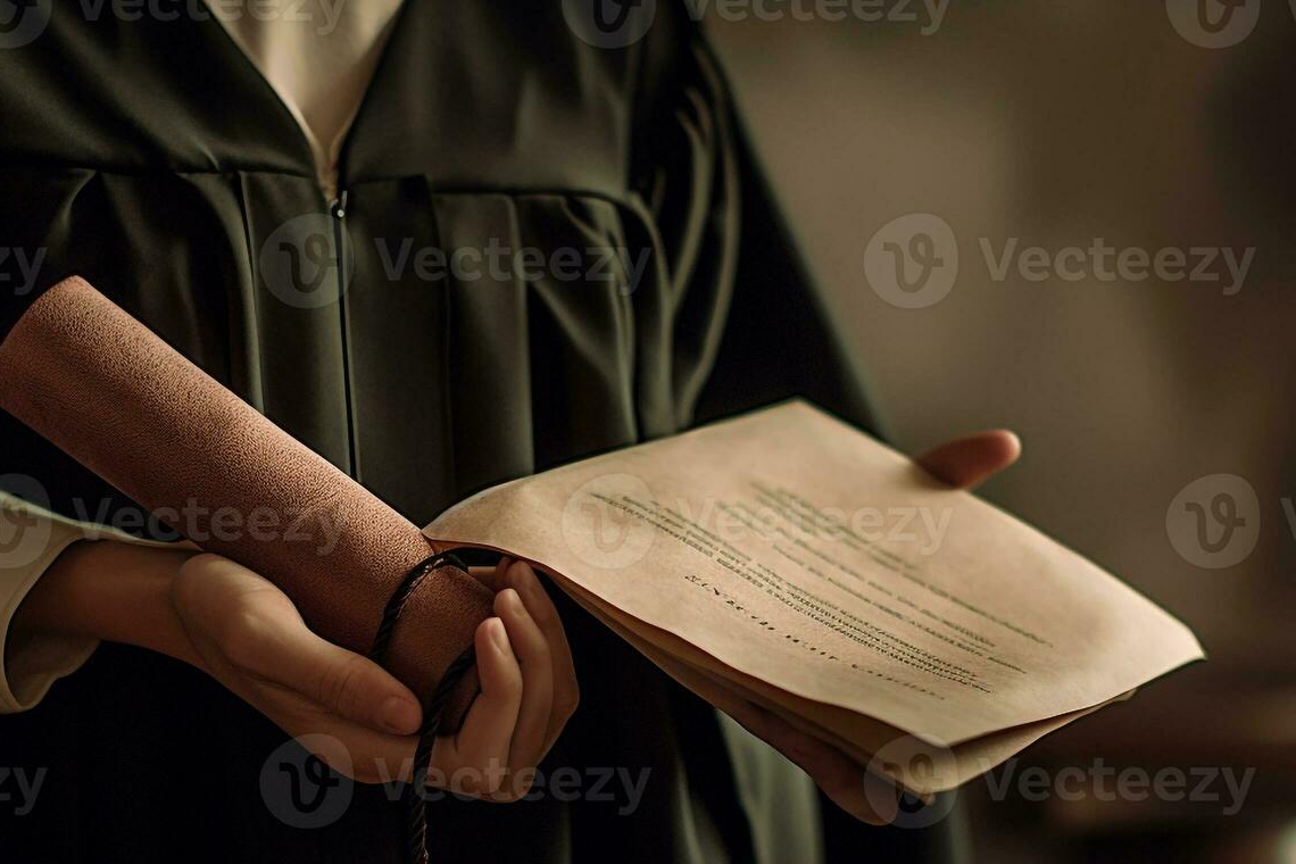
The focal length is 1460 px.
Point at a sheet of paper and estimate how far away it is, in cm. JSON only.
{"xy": [836, 572], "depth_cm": 59.3}
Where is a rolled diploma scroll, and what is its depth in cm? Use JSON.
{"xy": [240, 473], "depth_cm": 53.9}
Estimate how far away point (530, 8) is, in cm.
73.4
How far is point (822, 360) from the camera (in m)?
0.782
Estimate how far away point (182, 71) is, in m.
0.653
